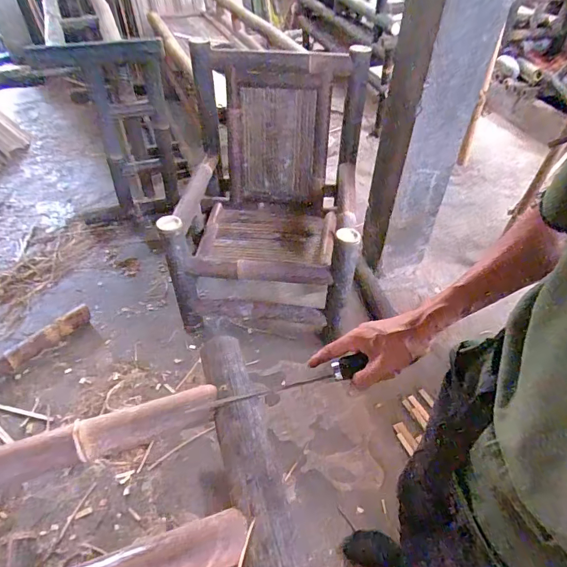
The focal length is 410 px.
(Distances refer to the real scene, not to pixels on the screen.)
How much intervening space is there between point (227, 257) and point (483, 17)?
1.01 metres

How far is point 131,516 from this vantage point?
111.9 centimetres

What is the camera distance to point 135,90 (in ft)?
6.90

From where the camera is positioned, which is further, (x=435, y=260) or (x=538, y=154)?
(x=538, y=154)

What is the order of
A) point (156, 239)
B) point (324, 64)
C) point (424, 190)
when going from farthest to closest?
point (156, 239), point (424, 190), point (324, 64)

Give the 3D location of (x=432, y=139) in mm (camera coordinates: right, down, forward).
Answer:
(499, -483, 1348)

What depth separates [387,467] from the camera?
122.1 cm

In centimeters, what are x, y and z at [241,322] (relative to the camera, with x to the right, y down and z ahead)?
(-15.9, 15.0, 155.8)

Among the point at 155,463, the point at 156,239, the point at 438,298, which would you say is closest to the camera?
the point at 438,298

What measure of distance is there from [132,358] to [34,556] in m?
0.61

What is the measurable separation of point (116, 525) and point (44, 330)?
0.73 meters

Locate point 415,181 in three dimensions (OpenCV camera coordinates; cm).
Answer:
(47.7, -36.9, 145.3)

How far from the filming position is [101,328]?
153.4cm

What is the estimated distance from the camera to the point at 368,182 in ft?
7.35

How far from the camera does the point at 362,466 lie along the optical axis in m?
1.23

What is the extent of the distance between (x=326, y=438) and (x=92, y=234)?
1.40m

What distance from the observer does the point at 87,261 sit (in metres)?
1.80

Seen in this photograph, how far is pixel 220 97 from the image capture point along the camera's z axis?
180.0 centimetres

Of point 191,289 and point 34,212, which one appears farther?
point 34,212

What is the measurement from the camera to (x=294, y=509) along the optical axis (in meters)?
1.13

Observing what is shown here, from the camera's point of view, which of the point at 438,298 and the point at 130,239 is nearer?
the point at 438,298

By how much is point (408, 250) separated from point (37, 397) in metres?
1.45

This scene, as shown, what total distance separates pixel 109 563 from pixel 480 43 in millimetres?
1445
